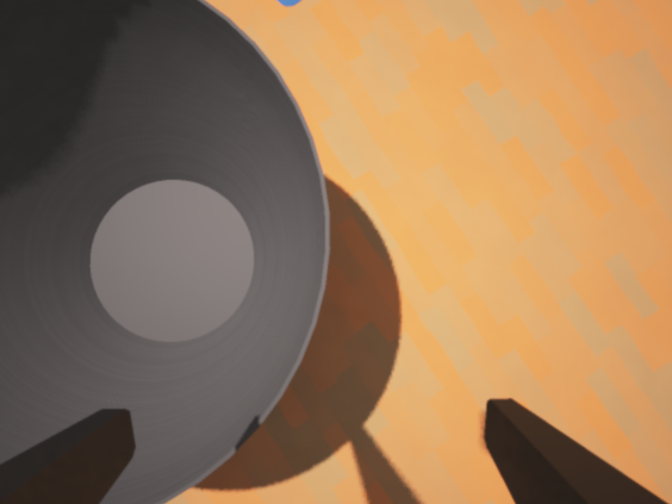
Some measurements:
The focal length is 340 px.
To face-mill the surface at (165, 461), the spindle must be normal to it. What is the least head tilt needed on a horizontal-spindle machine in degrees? 20°
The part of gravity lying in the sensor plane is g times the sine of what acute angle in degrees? 7°
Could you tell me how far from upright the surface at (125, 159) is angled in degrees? 36°
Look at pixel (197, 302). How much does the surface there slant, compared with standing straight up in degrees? 90°
